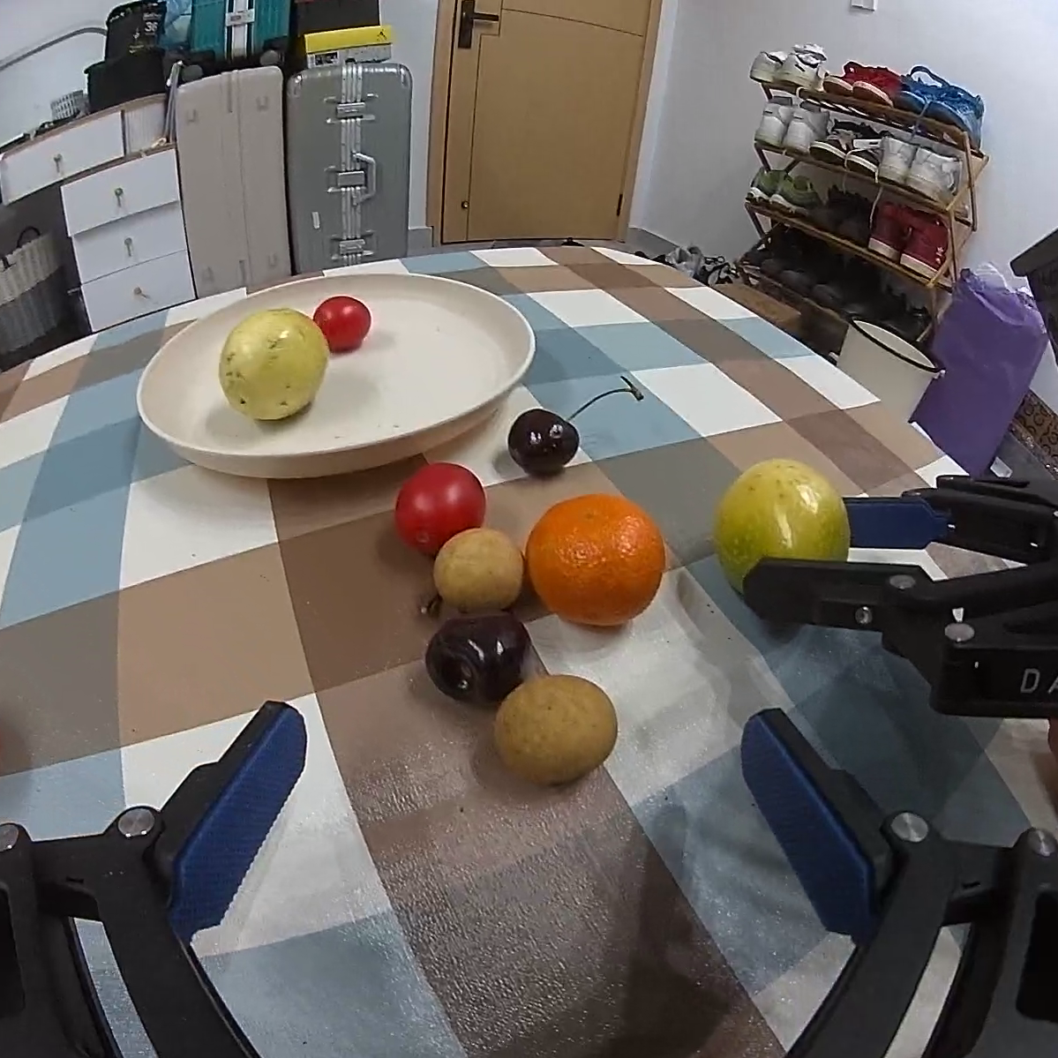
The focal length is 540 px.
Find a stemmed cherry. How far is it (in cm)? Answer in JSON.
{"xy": [543, 442], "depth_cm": 24.6}
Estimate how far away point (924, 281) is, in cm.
112.6
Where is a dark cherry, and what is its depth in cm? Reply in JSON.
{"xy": [476, 656], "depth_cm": 16.0}
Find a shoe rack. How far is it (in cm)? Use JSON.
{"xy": [861, 177], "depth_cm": 113.3}
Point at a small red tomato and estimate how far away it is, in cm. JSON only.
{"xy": [341, 323], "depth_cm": 30.7}
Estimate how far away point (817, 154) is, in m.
1.205
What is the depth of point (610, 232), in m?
2.619
